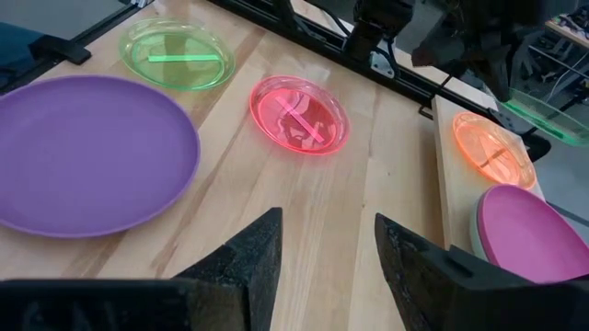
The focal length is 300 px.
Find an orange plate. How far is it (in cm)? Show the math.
Pixel: (493, 150)
Opposite edges: (453, 131), (536, 176)
Span in the image = √((536 - 453)² + (176 - 131)²) = 94 px
Actual span ≈ 15.4 cm
Depth = focal length × actual span / span in the image = 300 × 15.4 / 94 = 49.1 cm
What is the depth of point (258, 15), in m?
0.549
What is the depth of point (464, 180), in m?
0.420
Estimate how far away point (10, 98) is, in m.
0.287
